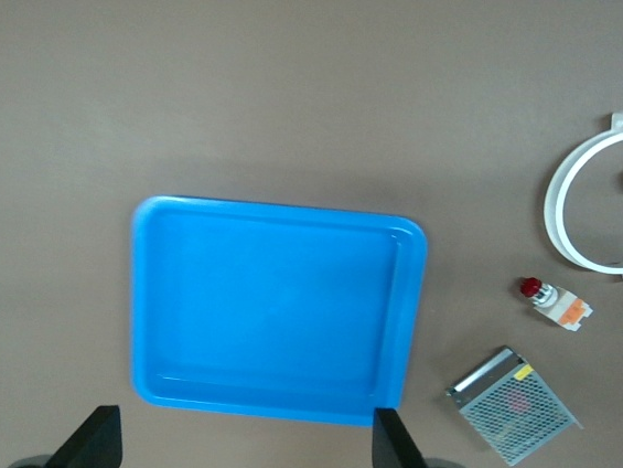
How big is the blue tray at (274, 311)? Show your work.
Actual span: about 33.3 cm
Edge pixels: (132, 298), (412, 323)
Span in the image = sqrt((412 - 132)^2 + (323 - 298)^2) = 281 px
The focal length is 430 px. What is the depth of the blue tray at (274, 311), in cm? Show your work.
Distance = focal length * actual span / span in the image = 430 * 33.3 / 281 = 51.0 cm
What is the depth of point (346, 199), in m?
0.499
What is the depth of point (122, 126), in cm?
48.5
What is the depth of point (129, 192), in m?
0.503
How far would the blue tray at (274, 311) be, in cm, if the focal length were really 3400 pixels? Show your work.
Distance = focal length * actual span / span in the image = 3400 * 33.3 / 281 = 402.9 cm
